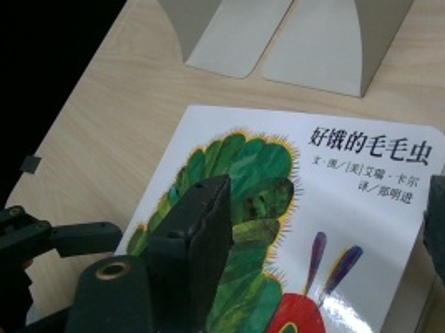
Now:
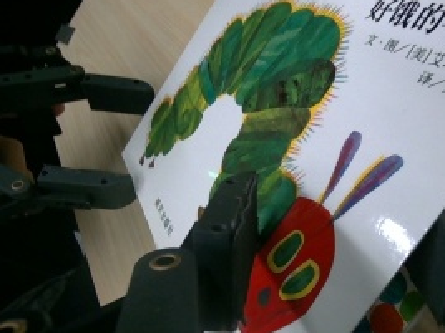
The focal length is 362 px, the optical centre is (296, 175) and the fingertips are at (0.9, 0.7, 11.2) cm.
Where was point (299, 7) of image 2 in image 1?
[252, 137]
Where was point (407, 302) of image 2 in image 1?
out of view
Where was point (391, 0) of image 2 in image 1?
[324, 130]
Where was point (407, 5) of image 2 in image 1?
[337, 133]
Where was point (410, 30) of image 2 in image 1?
[344, 151]
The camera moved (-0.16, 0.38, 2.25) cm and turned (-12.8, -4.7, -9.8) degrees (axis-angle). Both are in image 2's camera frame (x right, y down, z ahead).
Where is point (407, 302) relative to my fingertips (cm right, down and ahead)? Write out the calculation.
Match in image 1: out of view, so can't triangulate
Depth by eye ≈ 9.1 cm
Right of the camera = (x - centre x) × depth / focal length = (407 - 296) × 9.1 / 362 = 2.8 cm
Down from the camera = (y - centre y) × depth / focal length = (302 - 175) × 9.1 / 362 = 3.2 cm
Offset = (right, down, depth) - fingertips = (2.8, 3.2, 9.1) - (0.9, 0.7, 11.2) = (1.9, 2.5, -2.1) cm
Between the fingers? maybe
